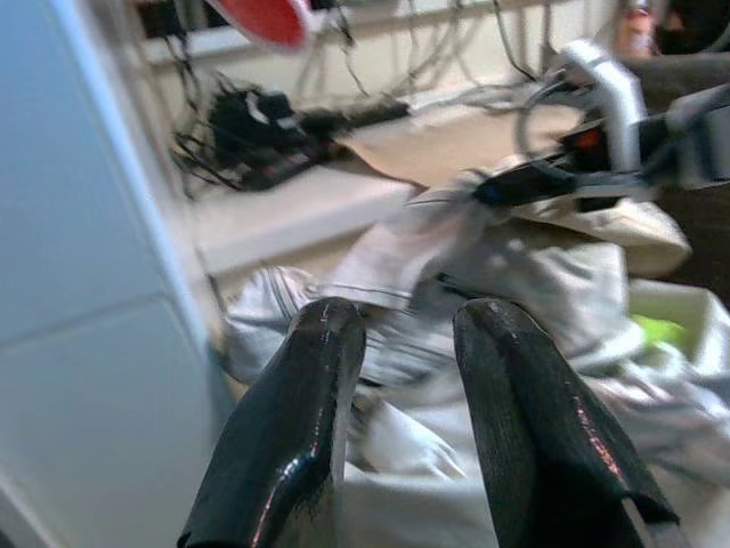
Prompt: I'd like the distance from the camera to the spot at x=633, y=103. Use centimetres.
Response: about 28.6cm

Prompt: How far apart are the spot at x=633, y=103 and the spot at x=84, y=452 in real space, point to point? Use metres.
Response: about 0.408m

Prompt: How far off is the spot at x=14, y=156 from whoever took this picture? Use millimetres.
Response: about 222mm

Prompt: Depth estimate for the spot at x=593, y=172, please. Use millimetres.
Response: about 306mm

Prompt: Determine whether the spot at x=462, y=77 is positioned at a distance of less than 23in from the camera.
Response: no

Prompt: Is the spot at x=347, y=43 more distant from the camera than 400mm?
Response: yes

